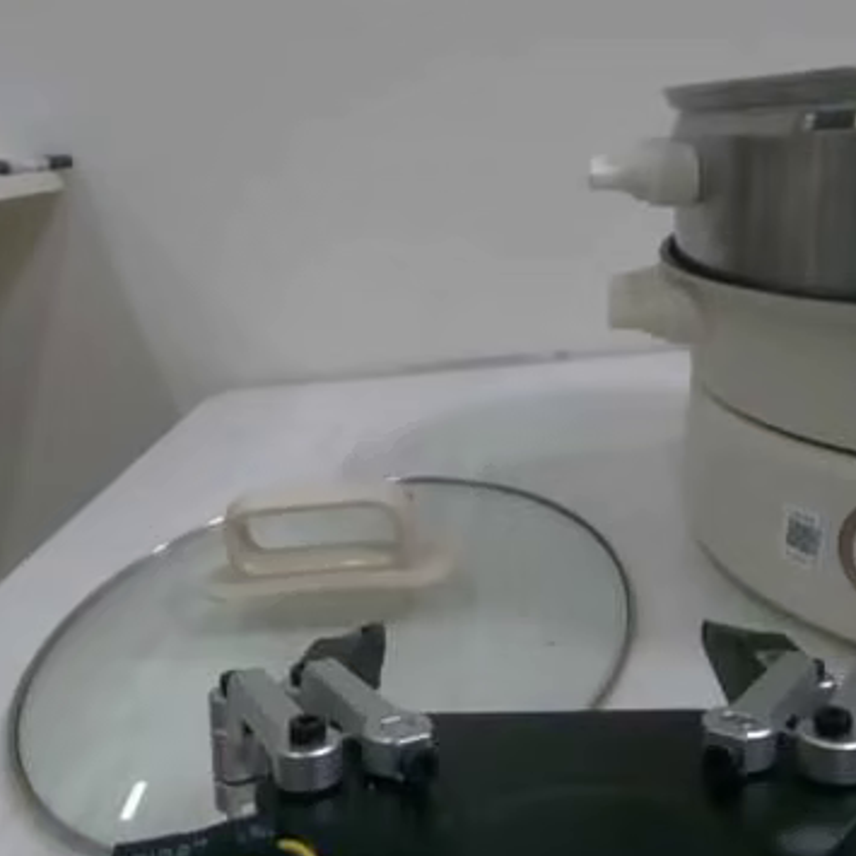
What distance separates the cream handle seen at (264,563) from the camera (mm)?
373 mm

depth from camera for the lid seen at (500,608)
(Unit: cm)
37.9 cm

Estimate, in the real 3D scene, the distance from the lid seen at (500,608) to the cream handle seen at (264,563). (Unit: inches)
4.5 in

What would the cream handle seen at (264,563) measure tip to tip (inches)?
3.4 in

